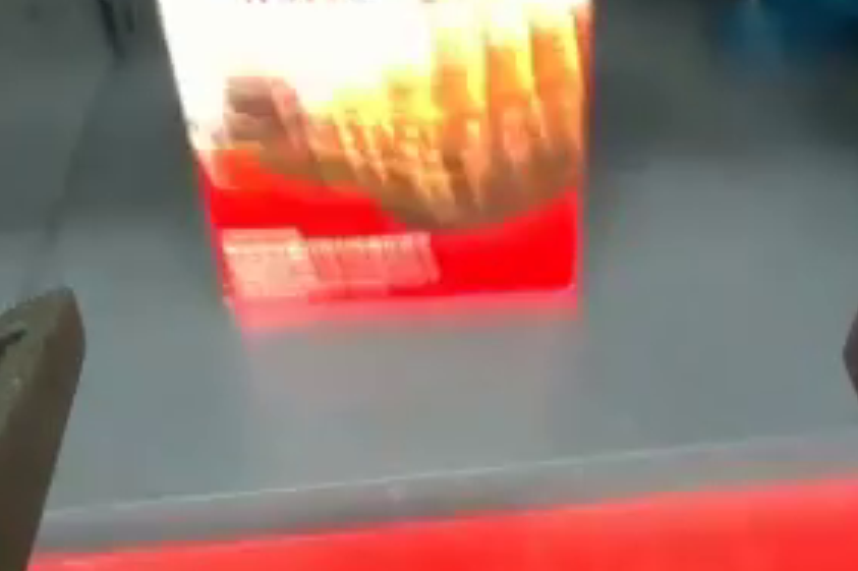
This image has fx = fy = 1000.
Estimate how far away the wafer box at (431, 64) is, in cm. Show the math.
Real size ≈ 9.8 cm
Edge pixels: (172, 64), (587, 64)
Apparent size = 587 - 172 = 415 px
Distance from the camera = focal length × real size / apparent size = 1000 × 9.8 / 415 = 23.6 cm
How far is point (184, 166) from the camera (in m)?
0.36
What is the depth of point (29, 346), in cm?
10.7
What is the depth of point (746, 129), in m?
0.33
